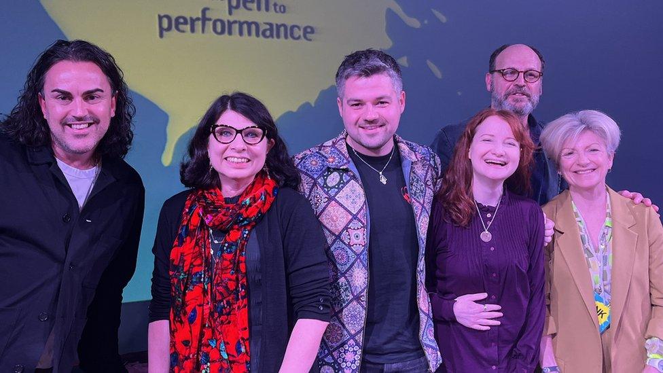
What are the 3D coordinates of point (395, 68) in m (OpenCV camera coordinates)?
(0.25, -0.47, 2.30)

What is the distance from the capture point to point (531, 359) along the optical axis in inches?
87.5

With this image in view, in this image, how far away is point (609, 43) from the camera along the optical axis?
469 cm

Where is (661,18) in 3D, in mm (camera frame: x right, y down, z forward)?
(2734, -1394, 4816)

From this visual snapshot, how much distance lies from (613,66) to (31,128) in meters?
4.30

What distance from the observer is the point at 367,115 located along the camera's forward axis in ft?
7.24

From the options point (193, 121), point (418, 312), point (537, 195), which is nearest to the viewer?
point (418, 312)

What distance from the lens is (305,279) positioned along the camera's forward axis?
1877 mm

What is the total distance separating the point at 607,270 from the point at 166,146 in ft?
8.23

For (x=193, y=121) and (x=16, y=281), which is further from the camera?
(x=193, y=121)

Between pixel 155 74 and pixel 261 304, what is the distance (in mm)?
2127

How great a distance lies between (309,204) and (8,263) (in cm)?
107

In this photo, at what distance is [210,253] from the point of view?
1.90 m

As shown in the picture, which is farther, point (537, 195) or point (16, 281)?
point (537, 195)

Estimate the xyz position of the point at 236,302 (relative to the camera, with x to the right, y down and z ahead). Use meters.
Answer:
(-0.30, 0.36, 1.84)

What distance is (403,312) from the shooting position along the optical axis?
7.16 ft

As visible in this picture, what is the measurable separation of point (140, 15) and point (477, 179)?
2257 millimetres

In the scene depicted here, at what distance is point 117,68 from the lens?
241 centimetres

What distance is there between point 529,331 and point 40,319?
5.86 ft

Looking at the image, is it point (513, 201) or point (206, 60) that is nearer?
point (513, 201)

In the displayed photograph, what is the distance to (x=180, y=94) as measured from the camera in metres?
3.57

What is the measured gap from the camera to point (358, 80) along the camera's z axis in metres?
2.25

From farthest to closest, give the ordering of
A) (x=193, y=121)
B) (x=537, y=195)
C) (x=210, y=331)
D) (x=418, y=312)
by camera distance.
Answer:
(x=193, y=121)
(x=537, y=195)
(x=418, y=312)
(x=210, y=331)
